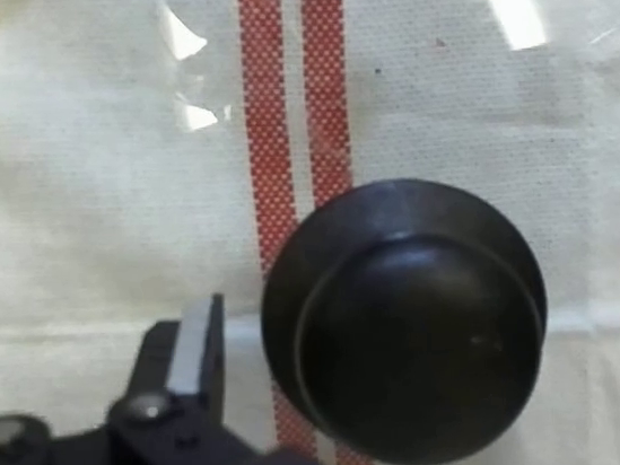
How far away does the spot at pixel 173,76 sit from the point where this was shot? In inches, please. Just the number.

7.7

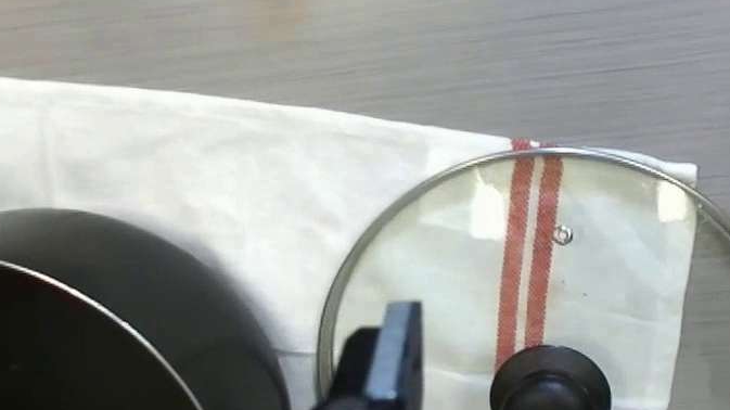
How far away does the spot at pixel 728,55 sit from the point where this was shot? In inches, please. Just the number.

13.8

